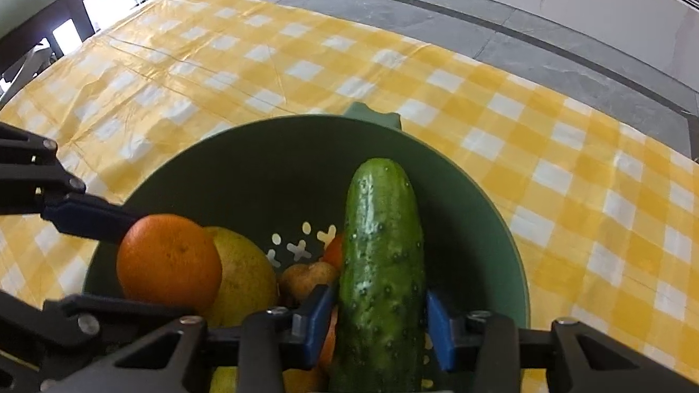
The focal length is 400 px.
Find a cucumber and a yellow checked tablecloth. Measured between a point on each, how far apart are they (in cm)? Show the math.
Cucumber: at (383, 263), depth ≈ 14.3 cm
Yellow checked tablecloth: at (596, 216), depth ≈ 26.8 cm
Gap across the image ≈ 16.3 cm
Depth gap = 26.8 − 14.3 = 12.5 cm
Straight-line distance = √(gap across the image² + depth gap²) = √(16.3² + 12.5²) = 20.5 cm
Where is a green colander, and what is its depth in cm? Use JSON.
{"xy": [258, 163], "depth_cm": 21.1}
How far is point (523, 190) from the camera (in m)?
0.282
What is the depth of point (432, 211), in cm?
20.0
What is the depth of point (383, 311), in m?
0.133
